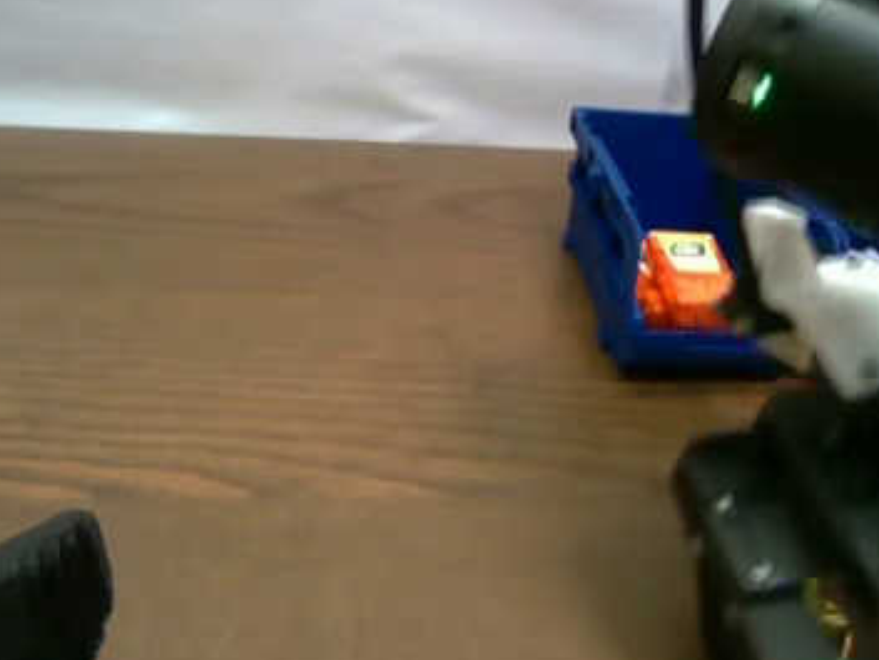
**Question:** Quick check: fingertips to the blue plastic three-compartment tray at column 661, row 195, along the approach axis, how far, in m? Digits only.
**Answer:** 0.415

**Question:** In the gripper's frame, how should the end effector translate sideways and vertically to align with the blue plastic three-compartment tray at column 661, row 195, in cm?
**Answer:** right 8.8, down 11.2

